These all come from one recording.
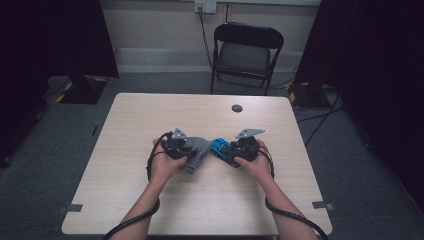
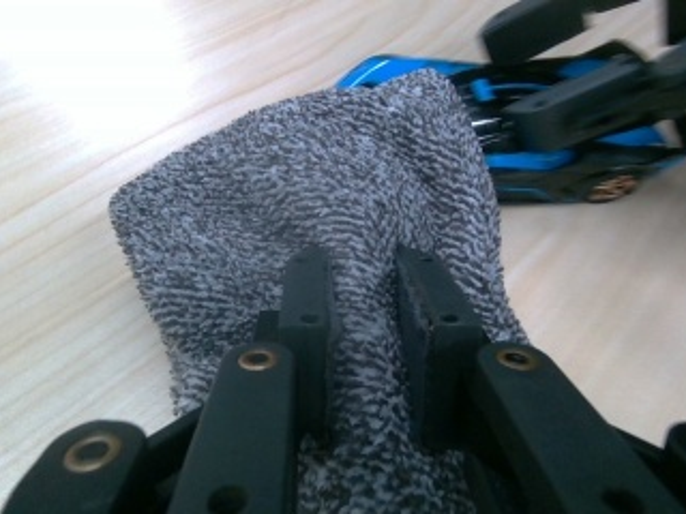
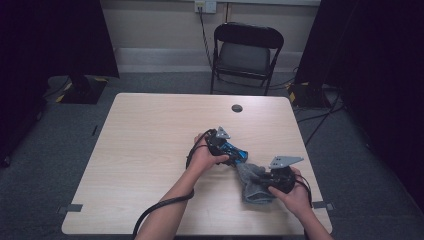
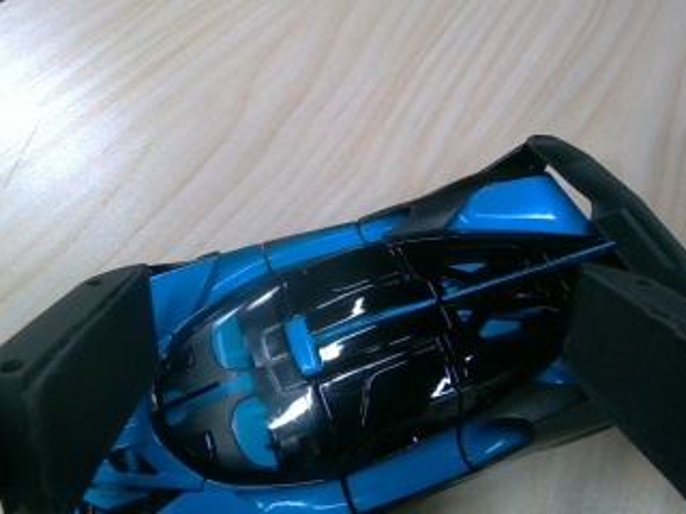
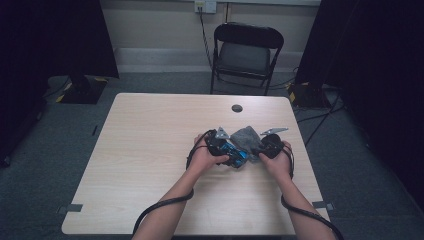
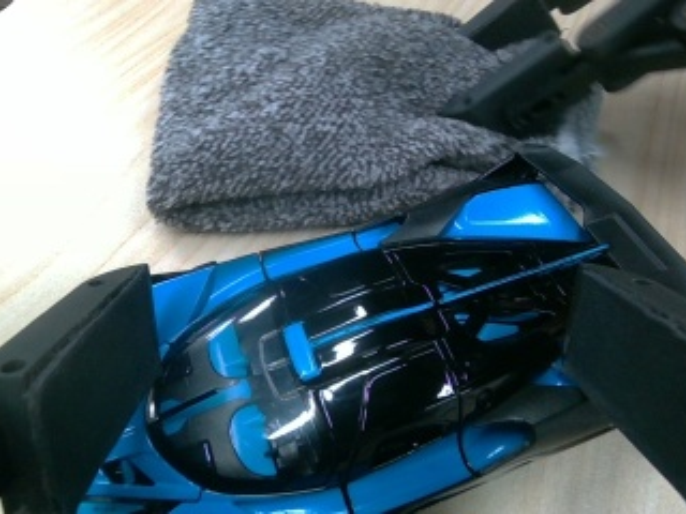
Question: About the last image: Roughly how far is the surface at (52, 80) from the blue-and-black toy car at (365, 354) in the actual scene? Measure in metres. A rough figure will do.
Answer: 0.17 meters.

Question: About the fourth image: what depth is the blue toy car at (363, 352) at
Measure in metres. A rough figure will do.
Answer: 0.09 meters.

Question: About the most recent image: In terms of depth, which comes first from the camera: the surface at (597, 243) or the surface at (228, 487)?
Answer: The surface at (228, 487).

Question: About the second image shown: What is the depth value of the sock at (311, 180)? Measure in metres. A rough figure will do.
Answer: 0.10 meters.

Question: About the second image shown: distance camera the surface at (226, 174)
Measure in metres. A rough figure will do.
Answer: 0.11 meters.

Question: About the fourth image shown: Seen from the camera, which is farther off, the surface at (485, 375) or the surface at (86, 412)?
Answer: The surface at (485, 375).

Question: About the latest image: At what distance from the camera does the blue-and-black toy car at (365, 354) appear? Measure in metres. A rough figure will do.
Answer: 0.09 meters.

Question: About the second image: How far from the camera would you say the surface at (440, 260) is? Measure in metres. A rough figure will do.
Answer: 0.09 meters.

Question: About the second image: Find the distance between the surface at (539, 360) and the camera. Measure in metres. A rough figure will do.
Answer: 0.07 meters.

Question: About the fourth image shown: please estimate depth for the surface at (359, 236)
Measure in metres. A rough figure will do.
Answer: 0.11 meters.

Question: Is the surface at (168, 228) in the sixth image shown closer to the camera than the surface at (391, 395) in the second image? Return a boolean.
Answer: False

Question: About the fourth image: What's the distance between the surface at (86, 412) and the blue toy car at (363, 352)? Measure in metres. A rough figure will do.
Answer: 0.05 meters.

